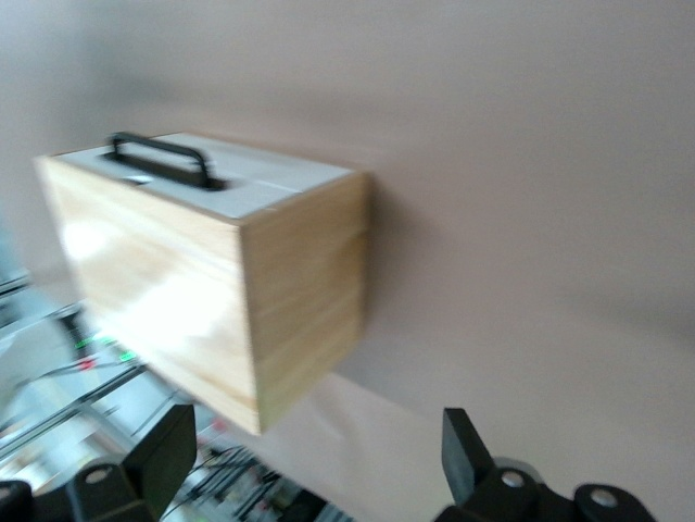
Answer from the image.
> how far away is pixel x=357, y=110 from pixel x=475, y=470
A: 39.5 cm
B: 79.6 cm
A
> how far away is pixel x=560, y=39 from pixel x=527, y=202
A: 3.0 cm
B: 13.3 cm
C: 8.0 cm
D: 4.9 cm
B
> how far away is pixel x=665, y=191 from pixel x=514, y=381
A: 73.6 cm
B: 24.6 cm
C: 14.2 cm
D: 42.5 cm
B
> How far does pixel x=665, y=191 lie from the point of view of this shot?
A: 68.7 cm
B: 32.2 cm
B
